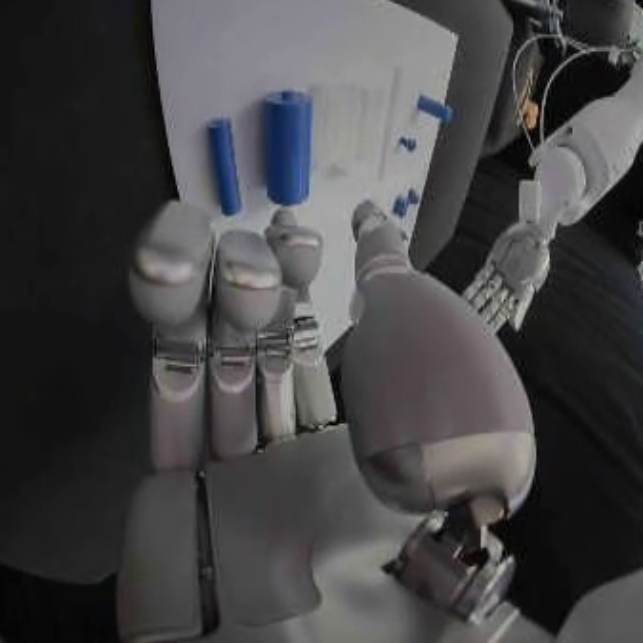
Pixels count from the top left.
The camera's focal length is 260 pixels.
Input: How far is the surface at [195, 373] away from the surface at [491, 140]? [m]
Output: The distance is about 1.620 m.
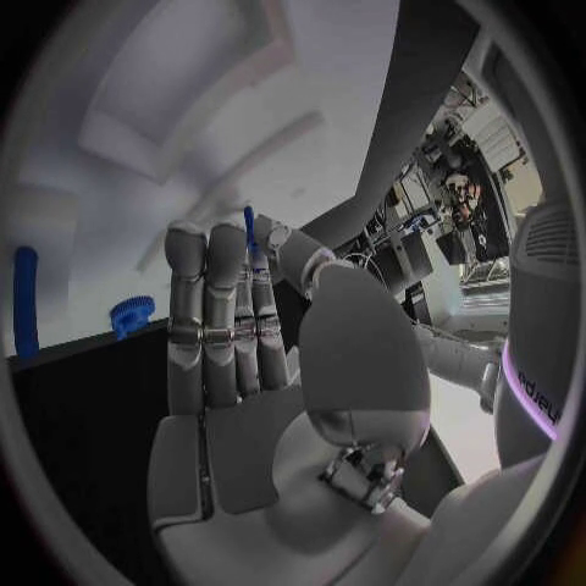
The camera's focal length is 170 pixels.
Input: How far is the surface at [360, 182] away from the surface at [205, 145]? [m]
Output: The distance is about 0.203 m.
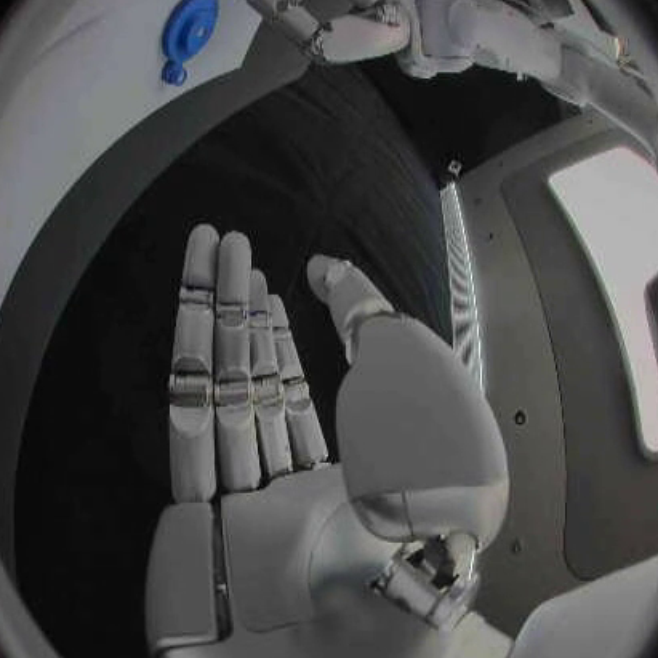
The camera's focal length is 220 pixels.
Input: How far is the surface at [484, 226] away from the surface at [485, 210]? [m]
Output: The distance is about 0.198 m.
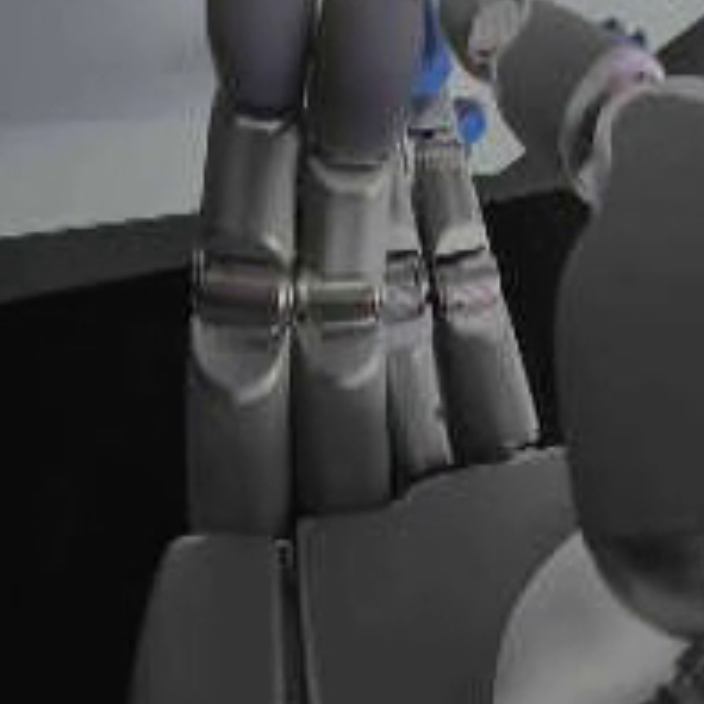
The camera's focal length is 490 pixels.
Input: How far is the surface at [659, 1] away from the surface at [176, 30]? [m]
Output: The distance is about 0.238 m.
